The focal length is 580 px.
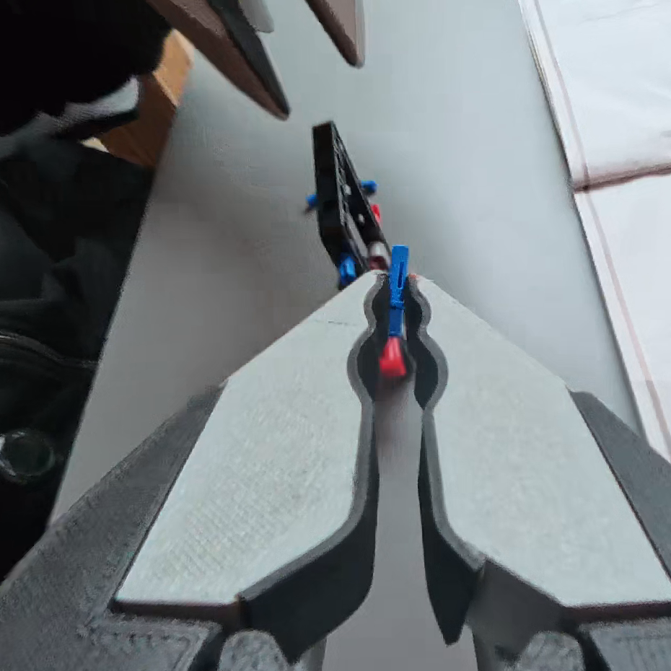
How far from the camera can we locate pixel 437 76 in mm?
337

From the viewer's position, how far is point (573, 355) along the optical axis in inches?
8.51

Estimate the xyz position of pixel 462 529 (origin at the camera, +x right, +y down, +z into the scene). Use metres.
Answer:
(0.017, 0.024, 0.071)

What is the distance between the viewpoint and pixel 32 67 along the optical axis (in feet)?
1.255

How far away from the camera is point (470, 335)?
0.108m

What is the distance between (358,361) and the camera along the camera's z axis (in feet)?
0.338

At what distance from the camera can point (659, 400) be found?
0.191 metres

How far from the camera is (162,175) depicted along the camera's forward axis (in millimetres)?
383

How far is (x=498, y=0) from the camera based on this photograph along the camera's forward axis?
356 millimetres

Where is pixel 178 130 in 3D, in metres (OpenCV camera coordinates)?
(-0.100, -0.138, 0.405)

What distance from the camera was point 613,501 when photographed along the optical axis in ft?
0.237

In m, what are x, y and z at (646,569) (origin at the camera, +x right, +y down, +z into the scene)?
(0.037, 0.027, 0.064)
